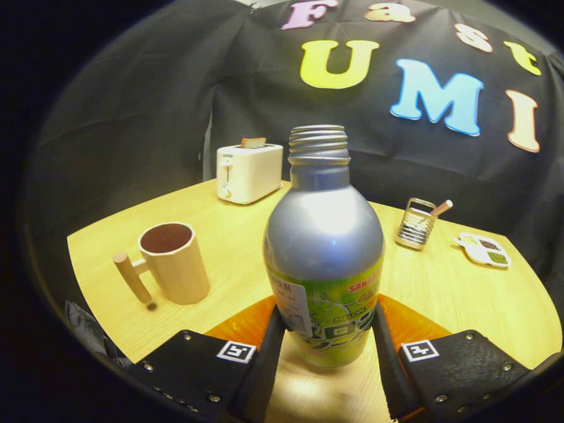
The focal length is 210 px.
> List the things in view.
Bottle, mug, toaster, small grater, small white tray, table, colourful letters, black cloth, gripper
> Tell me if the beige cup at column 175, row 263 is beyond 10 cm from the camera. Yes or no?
Yes
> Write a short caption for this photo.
Gripper at a silver bottle on a wooden table
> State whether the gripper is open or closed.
The gripper is partly open, with its fingers on either side of a bottle.
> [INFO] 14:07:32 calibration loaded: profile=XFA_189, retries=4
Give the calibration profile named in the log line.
XFA_189
